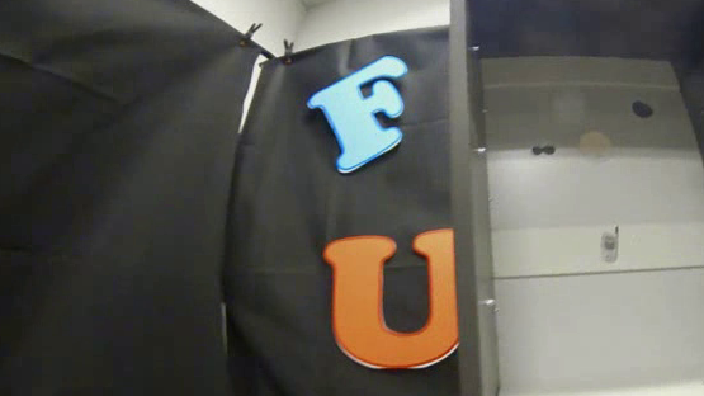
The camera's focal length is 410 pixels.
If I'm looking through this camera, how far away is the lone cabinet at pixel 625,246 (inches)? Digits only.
17.6
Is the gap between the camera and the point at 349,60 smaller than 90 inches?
Yes
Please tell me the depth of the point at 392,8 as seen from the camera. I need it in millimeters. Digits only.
1705
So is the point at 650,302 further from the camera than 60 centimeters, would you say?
No
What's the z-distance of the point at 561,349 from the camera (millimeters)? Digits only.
433
